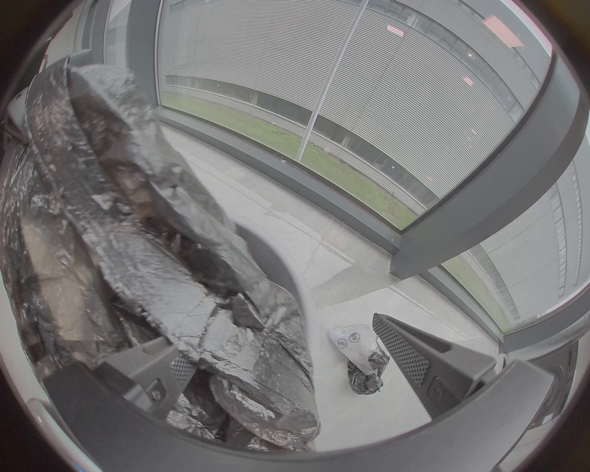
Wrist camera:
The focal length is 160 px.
Measured from the camera, is pixel column 385, row 226 farther than pixel column 331, row 101? Answer: yes
Which object lies further away from the lens, pixel column 249, row 155 or pixel column 324, row 263? Answer in a sentence. Answer: Pixel column 249, row 155 is farther.
So how far is pixel column 276, row 97 from pixel column 272, row 109? Tell me briefly. Answer: Looks like 4.0 cm.
